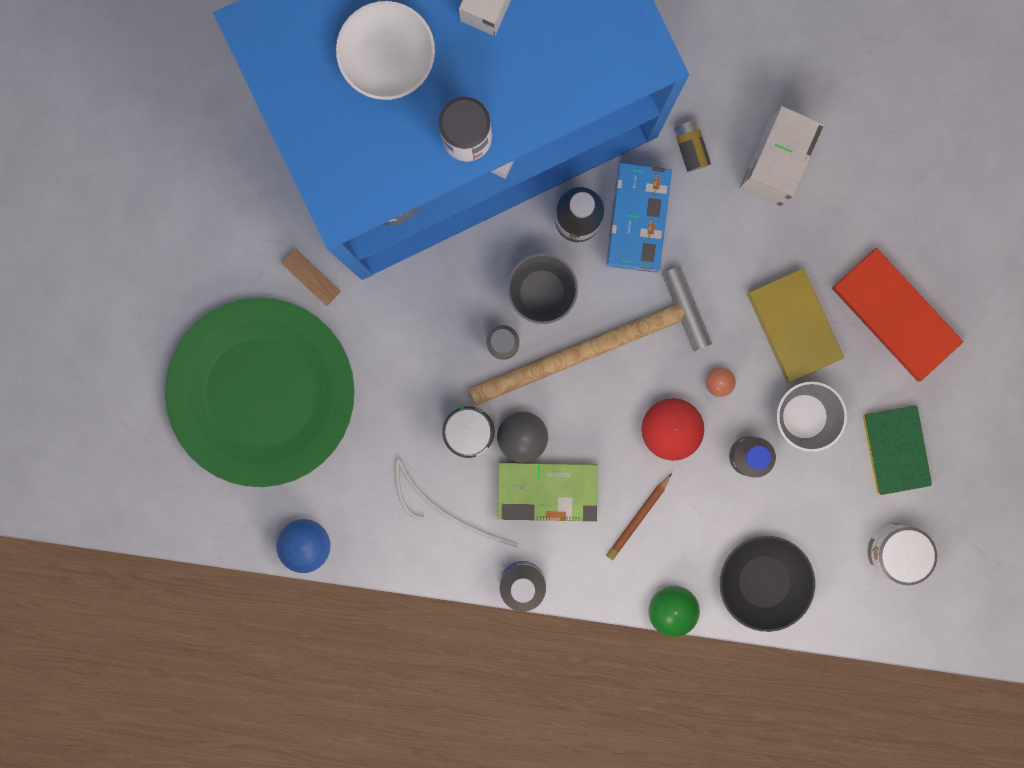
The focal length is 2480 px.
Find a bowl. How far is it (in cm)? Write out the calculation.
Position in the image: (385, 50)
Opposite edges: (351, 16), (419, 84)
Apparent size = sqrt((419 - 351)**2 + (84 - 16)**2) = 96 px
Actual size ~ 10.3 cm
Distance = focal length * actual size / apparent size = 2480 * 10.3 / 96 = 266.1 cm
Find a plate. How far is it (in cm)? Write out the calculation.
Position in the image: (259, 392)
Opposite edges: (165, 392), (353, 392)
Apparent size = 353 - 165 = 188 px
Actual size ~ 24.5 cm
Distance = focal length * actual size / apparent size = 2480 * 24.5 / 188 = 323.2 cm
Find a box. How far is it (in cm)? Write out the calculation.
Position in the image: (897, 315)
Opposite edges: (854, 268), (941, 362)
Apparent size = sqrt((941 - 854)**2 + (362 - 268)**2) = 128 px
Actual size ~ 16.6 cm
Distance = focal length * actual size / apparent size = 2480 * 16.6 / 128 = 321.6 cm
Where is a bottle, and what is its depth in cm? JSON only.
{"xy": [502, 342], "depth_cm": 313.6}
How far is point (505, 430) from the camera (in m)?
3.19
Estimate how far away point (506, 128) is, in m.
2.65
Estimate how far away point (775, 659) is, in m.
4.07
